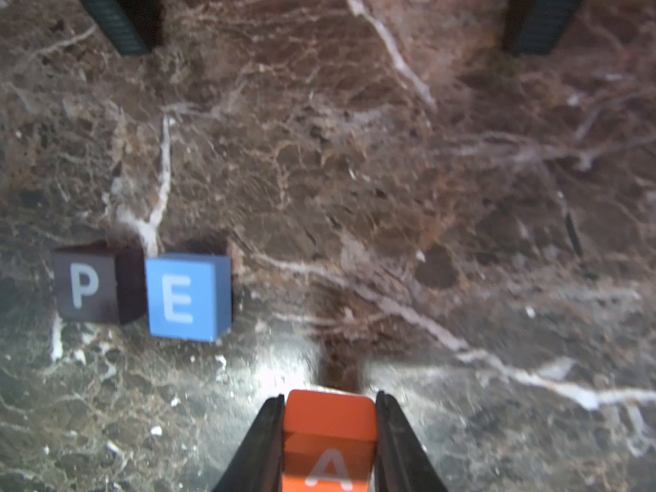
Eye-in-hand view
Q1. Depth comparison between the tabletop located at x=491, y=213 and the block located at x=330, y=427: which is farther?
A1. Of the tabletop located at x=491, y=213 and the block located at x=330, y=427, the one sitting further away is the tabletop.

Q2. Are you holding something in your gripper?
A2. Yes, an orange block is held between the gripper's fingers.

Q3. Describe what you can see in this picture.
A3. A gripper holds an orange block marked with an A above a brown marble-patterned surface, where a dark block marked P and a blue block marked E sit side by side.

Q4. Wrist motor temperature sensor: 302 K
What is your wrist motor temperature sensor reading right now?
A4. My wrist motor temperature sensor reads 302 K.

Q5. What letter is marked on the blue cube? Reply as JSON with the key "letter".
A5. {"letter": "E"}

